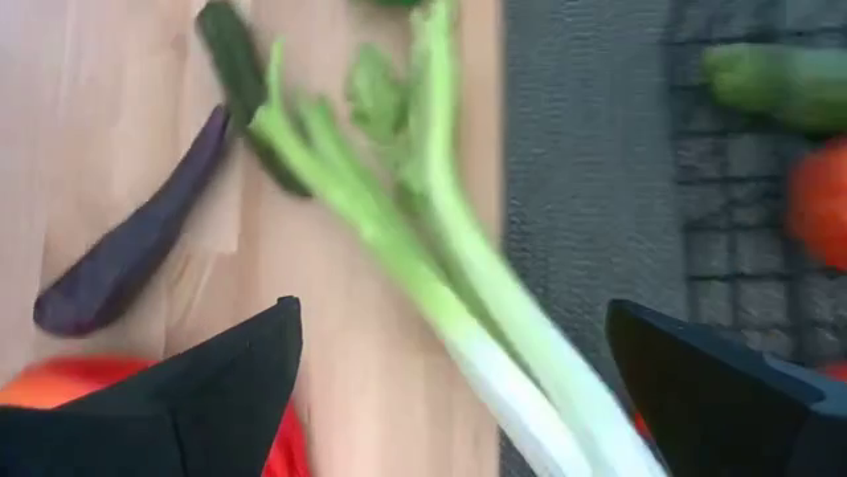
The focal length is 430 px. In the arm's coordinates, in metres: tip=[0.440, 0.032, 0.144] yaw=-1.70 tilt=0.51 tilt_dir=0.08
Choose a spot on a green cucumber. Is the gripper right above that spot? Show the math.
Green cucumber: pixel (781, 81)
Spot straight below the gripper: (466, 308)
Gap right in the picture ≈ 0.162 m
Gap up in the picture ≈ 0.116 m
Picture right, in the arm's axes = (cos(yaw), sin(yaw)) = (cos(-1.70), sin(-1.70)) = (-0.129, -0.992)
Picture up, in the arm's axes = (-sin(yaw), cos(yaw)) = (0.992, -0.129)
Move = gap right × picture right + gap up × picture up = 0.162 × (-0.129, -0.992) + 0.116 × (0.992, -0.129) = (0.094, -0.176) m
Goal = tip + move = (0.440, 0.032) + (0.094, -0.176) = (0.534, -0.144) m
Distance to move = √(0.094² + (-0.176)²) = 0.200 m
Lined up (within 0.02 m)? 0.200 ≥ 0.02, so no
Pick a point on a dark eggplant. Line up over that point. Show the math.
Dark eggplant: pixel (86, 298)
Spot straight below the gripper: (466, 308)
Gap right in the picture ≈ -0.218 m
Gap up in the picture ≈ 0.004 m
Picture right, in the arm's axes = (cos(yaw), sin(yaw)) = (cos(-1.70), sin(-1.70)) = (-0.129, -0.992)
Picture up, in the arm's axes = (-sin(yaw), cos(yaw)) = (0.992, -0.129)
Move = gap right × picture right + gap up × picture up = -0.218 × (-0.129, -0.992) + 0.004 × (0.992, -0.129) = (0.032, 0.216) m
Goal = tip + move = (0.440, 0.032) + (0.032, 0.216) = (0.472, 0.248) m
Distance to move = √(0.032² + 0.216²) = 0.218 m
Lined up before moving (within 0.02 m)? 0.218 ≥ 0.02, so no
